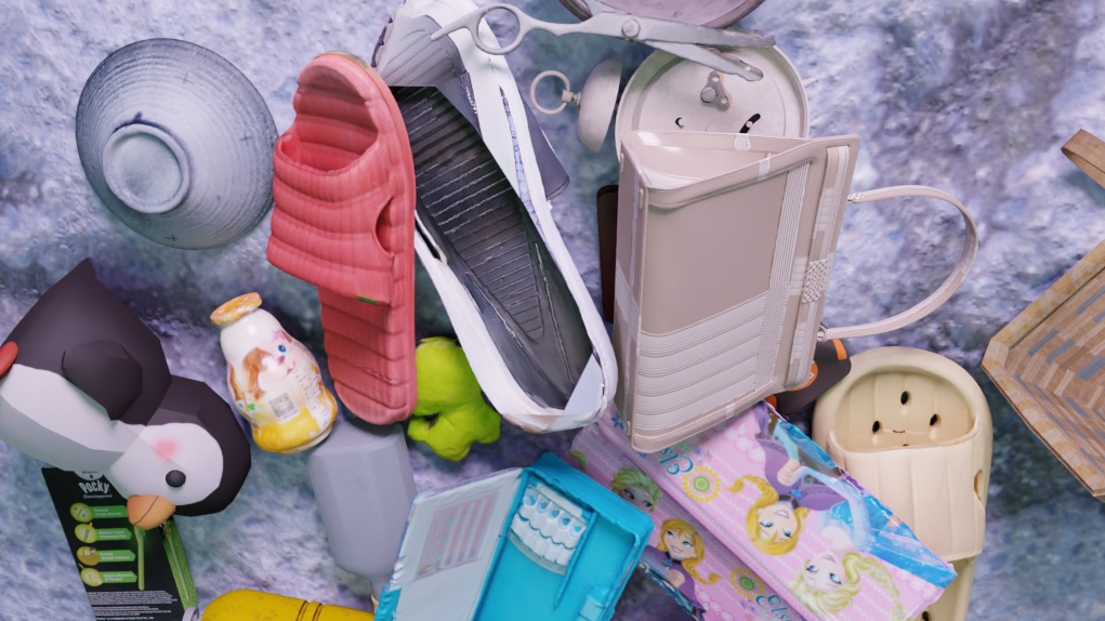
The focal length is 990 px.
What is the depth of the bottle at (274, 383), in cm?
67.4
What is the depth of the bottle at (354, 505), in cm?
73.2
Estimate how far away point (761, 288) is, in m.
0.516
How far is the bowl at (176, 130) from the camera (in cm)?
61.7
